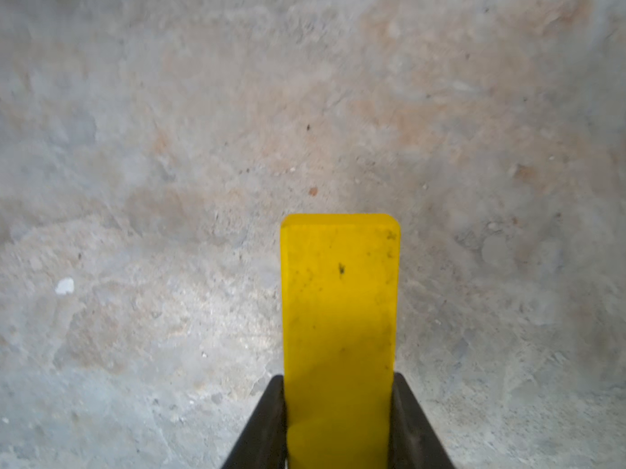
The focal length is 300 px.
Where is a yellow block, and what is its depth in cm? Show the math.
Pixel: (338, 251)
Edges: (283, 341), (394, 341)
Size in the image = 394 - 283 = 111 px
Physical size ≈ 2.9 cm
Distance = focal length × physical size / size in the image = 300 × 2.9 / 111 = 7.8 cm
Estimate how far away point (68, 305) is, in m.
0.137
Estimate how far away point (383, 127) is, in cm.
12.8
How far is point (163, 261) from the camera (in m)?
0.134
